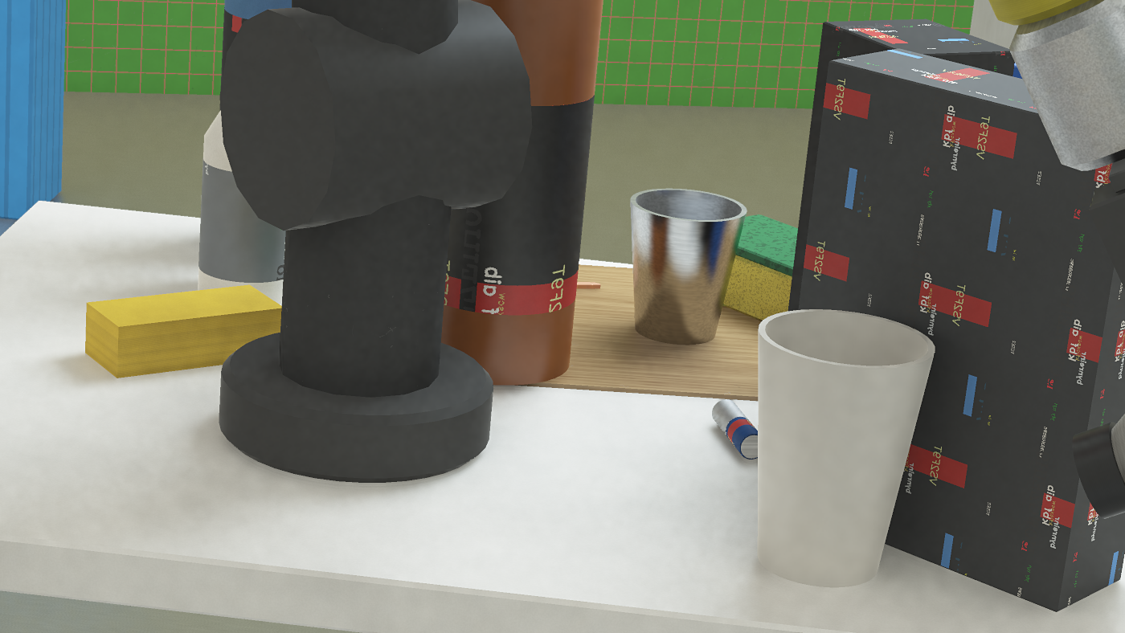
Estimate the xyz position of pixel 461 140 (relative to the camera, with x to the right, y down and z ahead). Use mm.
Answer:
(-48, -83, 1174)

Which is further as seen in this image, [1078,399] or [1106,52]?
[1078,399]

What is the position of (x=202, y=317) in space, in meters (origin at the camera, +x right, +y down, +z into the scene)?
(-0.192, 0.001, 1.318)

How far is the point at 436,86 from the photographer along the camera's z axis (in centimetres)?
116.1

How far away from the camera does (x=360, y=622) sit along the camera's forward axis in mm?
1098

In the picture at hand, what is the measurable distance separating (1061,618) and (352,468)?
0.340 meters

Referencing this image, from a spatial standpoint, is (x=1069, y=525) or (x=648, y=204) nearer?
(x=1069, y=525)

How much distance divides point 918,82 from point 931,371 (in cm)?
13.3

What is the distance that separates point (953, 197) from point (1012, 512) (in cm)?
14.6

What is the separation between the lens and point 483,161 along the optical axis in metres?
1.189

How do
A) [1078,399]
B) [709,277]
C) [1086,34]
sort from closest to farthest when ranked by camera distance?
[1086,34], [1078,399], [709,277]

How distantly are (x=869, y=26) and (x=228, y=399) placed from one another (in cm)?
37.7

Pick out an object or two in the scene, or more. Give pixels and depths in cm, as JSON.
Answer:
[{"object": "battery", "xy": [736, 427], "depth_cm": 127.6}, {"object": "box", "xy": [996, 305], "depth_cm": 111.1}]

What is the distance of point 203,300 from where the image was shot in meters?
1.344

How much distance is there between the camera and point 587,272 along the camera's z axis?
154.2 centimetres

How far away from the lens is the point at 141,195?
4214 millimetres

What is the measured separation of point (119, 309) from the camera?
1.318 metres

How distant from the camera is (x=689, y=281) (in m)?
1.408
